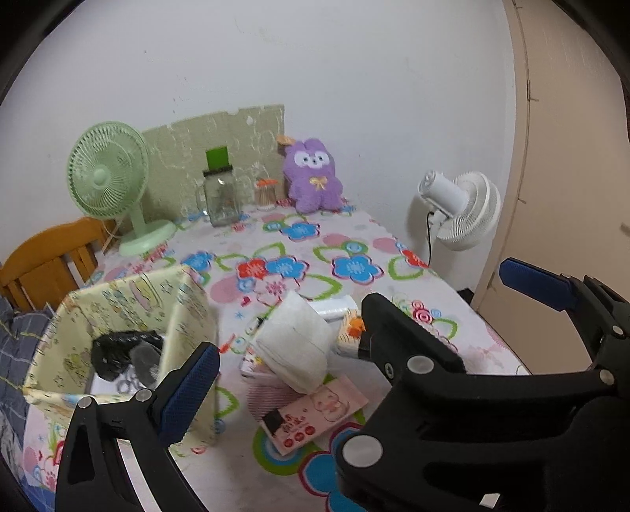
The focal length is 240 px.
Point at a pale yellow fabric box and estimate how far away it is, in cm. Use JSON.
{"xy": [130, 311], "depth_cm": 21.6}
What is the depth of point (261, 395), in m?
0.21
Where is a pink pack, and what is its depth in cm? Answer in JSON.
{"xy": [315, 417], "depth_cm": 18.2}
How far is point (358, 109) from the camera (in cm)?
58.4
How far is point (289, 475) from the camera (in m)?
0.14
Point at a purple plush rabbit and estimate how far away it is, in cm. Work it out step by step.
Location: (312, 173)
Edges: (287, 181), (335, 172)
Span in pixels = √((335 − 287)² + (181 − 172)²) = 49 px
True span ≈ 12.2 cm
Depth = focal length × true span ÷ span in pixels = 240 × 12.2 ÷ 49 = 59.8 cm
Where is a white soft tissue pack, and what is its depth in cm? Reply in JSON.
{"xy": [295, 342], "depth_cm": 19.9}
